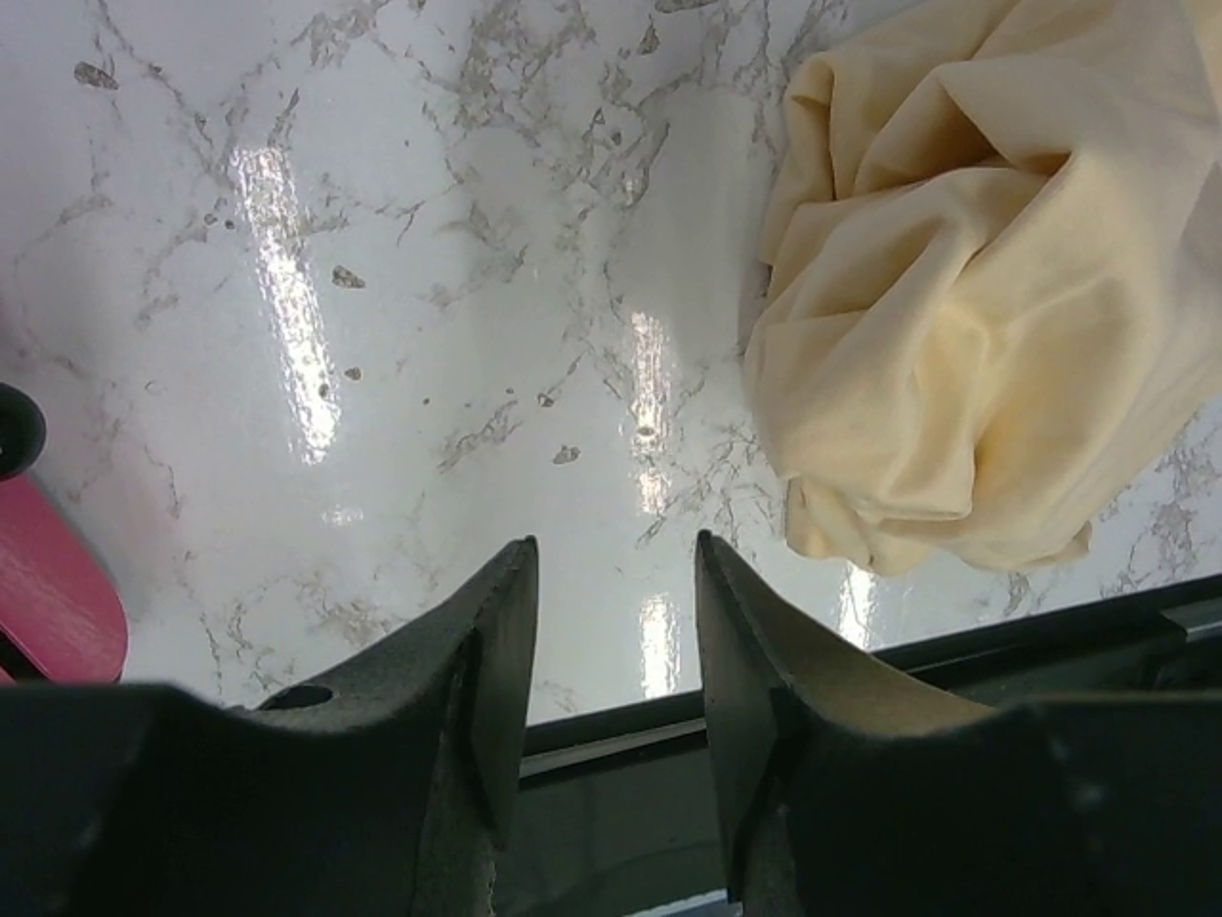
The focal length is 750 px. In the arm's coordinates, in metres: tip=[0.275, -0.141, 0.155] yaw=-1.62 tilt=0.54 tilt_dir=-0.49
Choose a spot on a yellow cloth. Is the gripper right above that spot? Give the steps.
Yellow cloth: pixel (986, 339)
Going straight down, the gripper lands at: (520, 366)
Offset right in the picture ~ 0.113 m
Offset up in the picture ~ 0.028 m
Picture right, in the arm's axes = (cos(yaw), sin(yaw)) = (cos(-1.62), sin(-1.62)) = (-0.049, -0.999)
Picture up, in the arm's axes = (-sin(yaw), cos(yaw)) = (0.999, -0.049)
Move = offset right * picture right + offset up * picture up = 0.113 * (-0.049, -0.999) + 0.028 * (0.999, -0.049) = (0.022, -0.114) m
New position = tip + move = (0.275, -0.141) + (0.022, -0.114) = (0.297, -0.255) m
Length of the move = sqrt(0.022**2 + (-0.114)**2) = 0.116 m
Lined up (within 0.02 m)? 0.116 >= 0.02, so no
